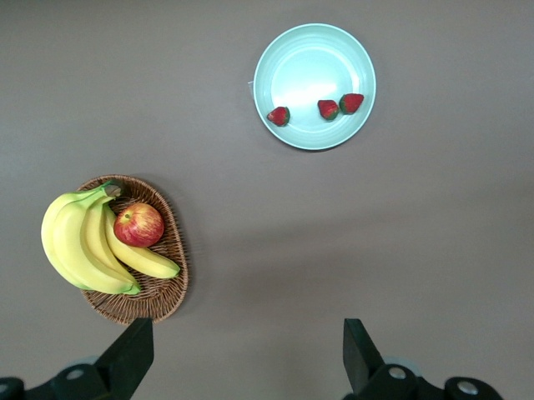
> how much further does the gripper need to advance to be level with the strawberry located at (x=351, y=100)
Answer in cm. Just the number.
37.1
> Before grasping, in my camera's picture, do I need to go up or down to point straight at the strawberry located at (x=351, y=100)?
up
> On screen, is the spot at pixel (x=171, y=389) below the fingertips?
yes
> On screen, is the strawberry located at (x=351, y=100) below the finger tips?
no
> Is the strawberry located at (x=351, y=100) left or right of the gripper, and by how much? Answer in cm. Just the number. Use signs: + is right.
+14.1
